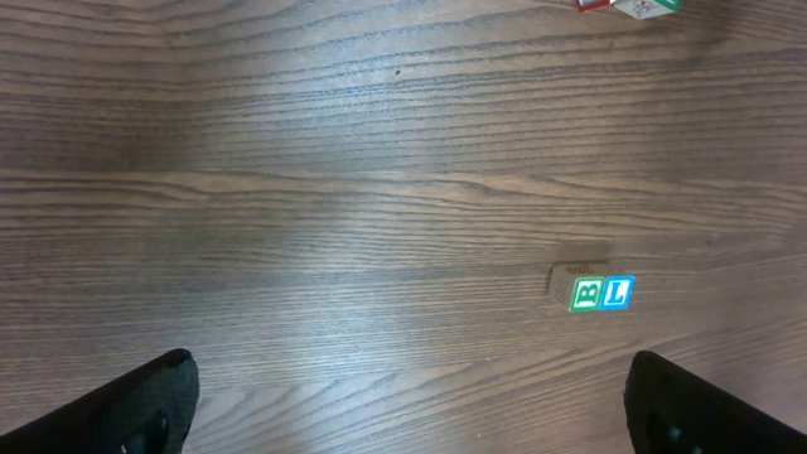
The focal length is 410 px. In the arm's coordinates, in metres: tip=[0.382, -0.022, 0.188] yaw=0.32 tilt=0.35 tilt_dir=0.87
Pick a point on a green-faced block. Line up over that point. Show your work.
Green-faced block: at (589, 285)
Going straight down, the gripper lands at: (317, 201)
Error right in the picture ≈ 0.207 m
Error up in the picture ≈ -0.073 m
Picture right, in the arm's axes = (cos(yaw), sin(yaw)) = (cos(0.32), sin(0.32)) = (0.949, 0.315)
Picture up, in the arm's axes = (-sin(yaw), cos(yaw)) = (-0.315, 0.949)
Move = error right × picture right + error up × picture up = 0.207 × (0.949, 0.315) + (-0.073) × (-0.315, 0.949) = (0.219, -0.004) m
Goal = tip + move = (0.382, -0.022) + (0.219, -0.004) = (0.601, -0.026) m
Distance to move = √(0.219² + (-0.004)²) = 0.219 m
Already lined up (within 0.02 m)? 0.219 ≥ 0.02, so no
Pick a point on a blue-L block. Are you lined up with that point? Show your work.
Blue-L block: at (618, 294)
Going straight down, the gripper lands at: (317, 201)
Error right in the picture ≈ 0.236 m
Error up in the picture ≈ -0.083 m
Picture right, in the arm's axes = (cos(yaw), sin(yaw)) = (cos(0.32), sin(0.32)) = (0.949, 0.315)
Picture up, in the arm's axes = (-sin(yaw), cos(yaw)) = (-0.315, 0.949)
Move = error right × picture right + error up × picture up = 0.236 × (0.949, 0.315) + (-0.083) × (-0.315, 0.949) = (0.250, -0.004) m
Goal = tip + move = (0.382, -0.022) + (0.250, -0.004) = (0.632, -0.026) m
Distance to move = √(0.250² + (-0.004)²) = 0.250 m
Lined up (within 0.02 m)? 0.250 ≥ 0.02, so no
